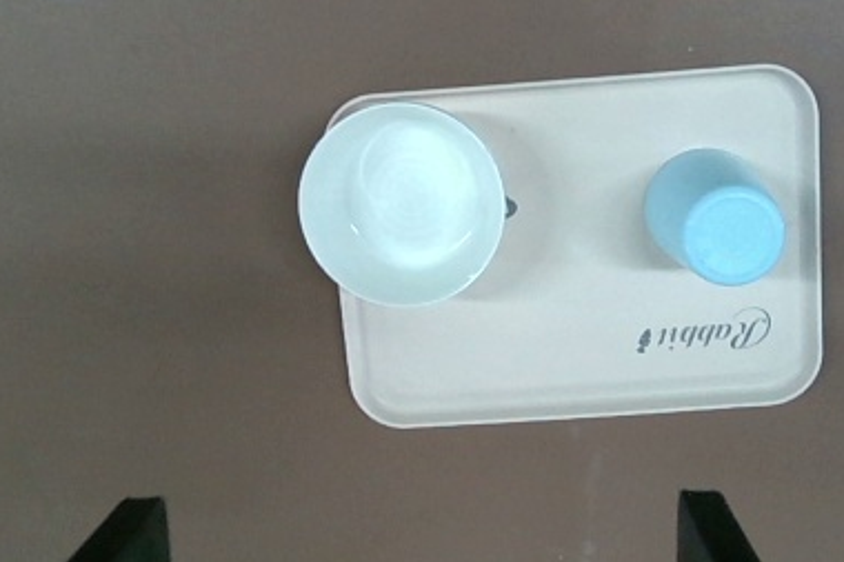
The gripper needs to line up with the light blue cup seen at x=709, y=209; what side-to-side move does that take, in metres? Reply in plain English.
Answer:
Taken left-right from the claw, the light blue cup seen at x=709, y=209 is located 0.13 m to the right.
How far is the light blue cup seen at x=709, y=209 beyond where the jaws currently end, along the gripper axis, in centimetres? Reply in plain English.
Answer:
Looking down the gripper's axis, the fingertips are behind the light blue cup seen at x=709, y=209 by 29 cm.
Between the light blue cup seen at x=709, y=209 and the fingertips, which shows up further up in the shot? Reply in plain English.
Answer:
The light blue cup seen at x=709, y=209 is further up in the shot.
